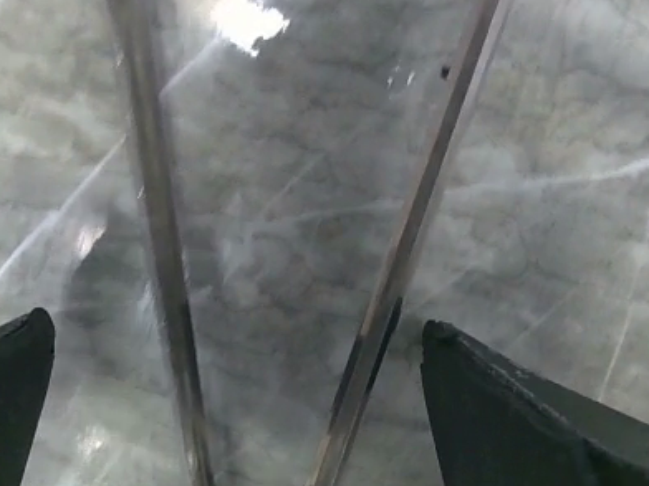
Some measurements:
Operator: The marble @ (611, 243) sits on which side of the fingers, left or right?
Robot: right
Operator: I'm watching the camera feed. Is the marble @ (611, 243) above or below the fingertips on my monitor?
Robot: above
